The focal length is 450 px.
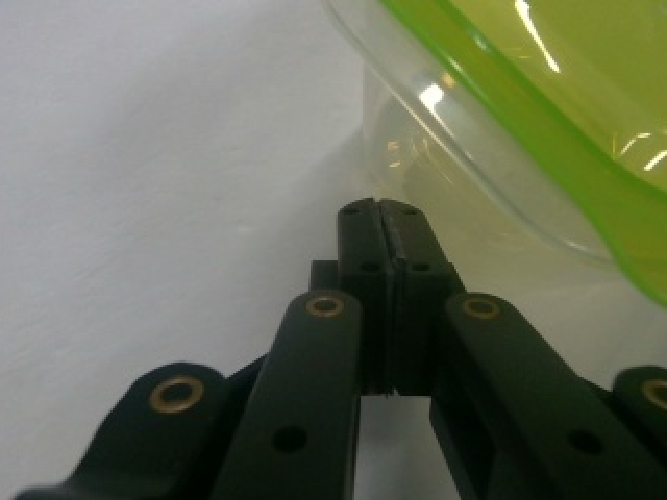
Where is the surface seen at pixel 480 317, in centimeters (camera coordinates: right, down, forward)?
(2.5, 1.1, 7.5)

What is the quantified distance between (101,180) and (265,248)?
5.6 cm

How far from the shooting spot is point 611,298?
16.6 centimetres

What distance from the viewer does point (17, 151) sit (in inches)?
5.56

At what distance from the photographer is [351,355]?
6.8cm

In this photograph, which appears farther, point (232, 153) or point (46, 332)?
point (232, 153)

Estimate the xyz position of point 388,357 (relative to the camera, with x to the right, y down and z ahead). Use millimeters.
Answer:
(11, 21, 88)

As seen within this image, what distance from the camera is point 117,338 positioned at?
0.134 metres

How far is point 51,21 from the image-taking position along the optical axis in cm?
14.9

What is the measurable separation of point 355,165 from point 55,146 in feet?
0.316

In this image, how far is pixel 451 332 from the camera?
74mm

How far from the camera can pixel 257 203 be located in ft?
0.494

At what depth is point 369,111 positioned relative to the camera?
0.166 m

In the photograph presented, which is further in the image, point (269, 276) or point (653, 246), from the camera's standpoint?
point (653, 246)

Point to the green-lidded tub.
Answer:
[624, 157]

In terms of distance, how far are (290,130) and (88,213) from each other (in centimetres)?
7.0

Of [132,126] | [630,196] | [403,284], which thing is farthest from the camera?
[630,196]
